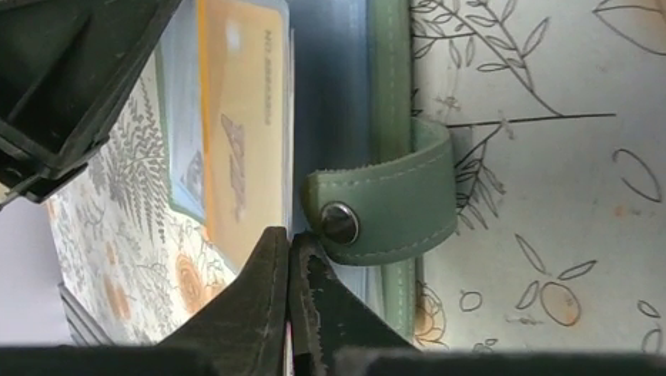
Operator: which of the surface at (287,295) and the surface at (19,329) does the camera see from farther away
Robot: The surface at (19,329)
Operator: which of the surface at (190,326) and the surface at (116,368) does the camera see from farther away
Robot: The surface at (190,326)
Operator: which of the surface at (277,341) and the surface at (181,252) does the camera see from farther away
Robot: The surface at (181,252)
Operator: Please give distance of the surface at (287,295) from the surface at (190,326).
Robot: 2.0 centimeters
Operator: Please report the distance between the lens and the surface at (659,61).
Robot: 10.1 centimeters
